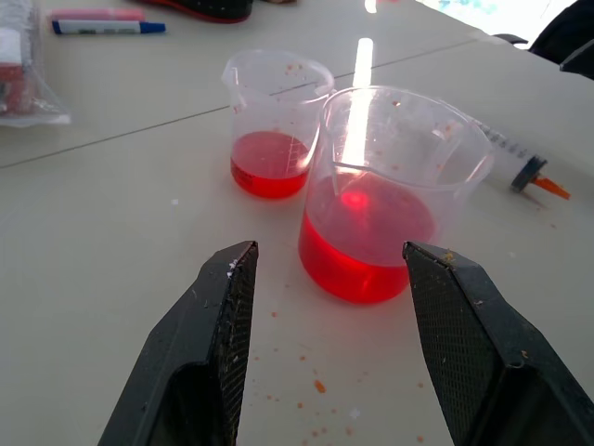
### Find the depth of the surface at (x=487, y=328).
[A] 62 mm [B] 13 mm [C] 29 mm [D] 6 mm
A

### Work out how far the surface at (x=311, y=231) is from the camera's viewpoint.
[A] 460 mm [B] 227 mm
B

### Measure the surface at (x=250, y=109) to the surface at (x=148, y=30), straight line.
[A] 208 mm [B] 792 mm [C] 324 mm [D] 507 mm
C

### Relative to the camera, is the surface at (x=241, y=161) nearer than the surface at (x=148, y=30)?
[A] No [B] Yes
B

